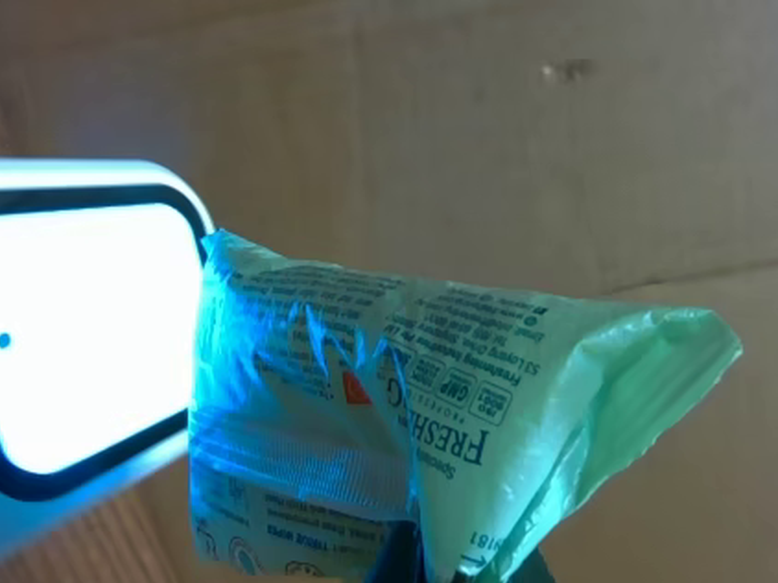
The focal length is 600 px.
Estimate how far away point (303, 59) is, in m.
0.255
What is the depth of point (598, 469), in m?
0.093
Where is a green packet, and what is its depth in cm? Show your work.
Pixel: (441, 404)
Edges: (427, 576), (474, 287)
Size in pixels = sqrt((474 - 427)^2 + (576 - 287)^2) = 293 px
True size ≈ 4.4 cm
Depth = focal length * true size / size in pixels = 600 * 4.4 / 293 = 9.0 cm
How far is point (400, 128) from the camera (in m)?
0.262
